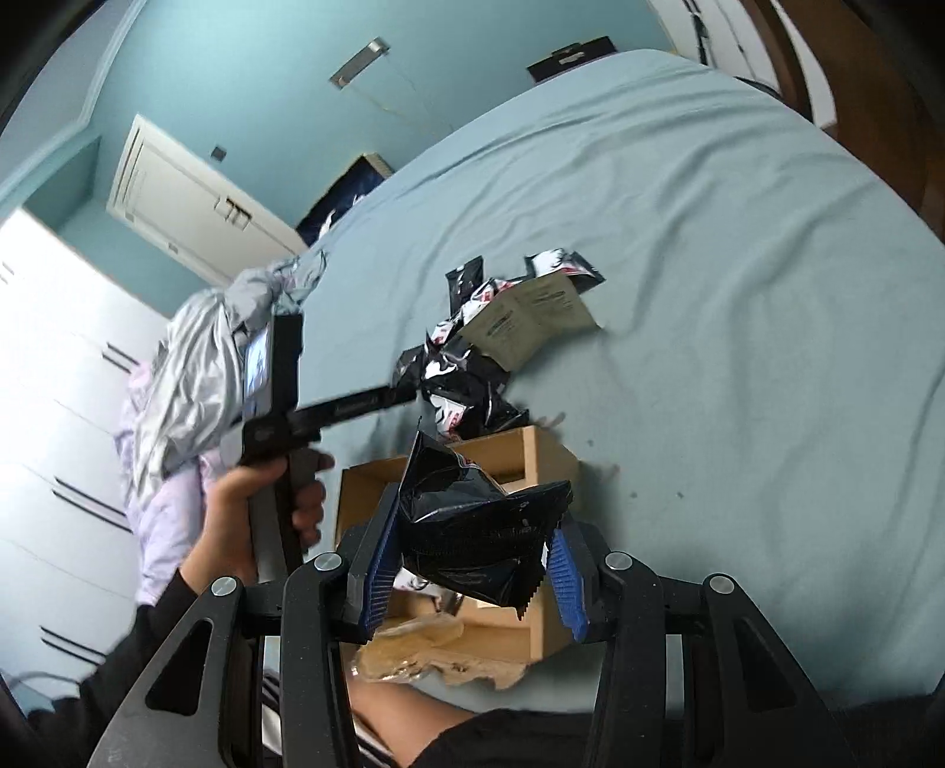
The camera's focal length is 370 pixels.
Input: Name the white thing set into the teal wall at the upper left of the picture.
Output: It is a white door.
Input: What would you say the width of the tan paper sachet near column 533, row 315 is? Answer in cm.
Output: 9.0 cm
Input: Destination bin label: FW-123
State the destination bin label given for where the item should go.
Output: The destination bin label is FW-123.
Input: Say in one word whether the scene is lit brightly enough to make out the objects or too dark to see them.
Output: Bright
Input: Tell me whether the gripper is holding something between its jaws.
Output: Yes, it is.
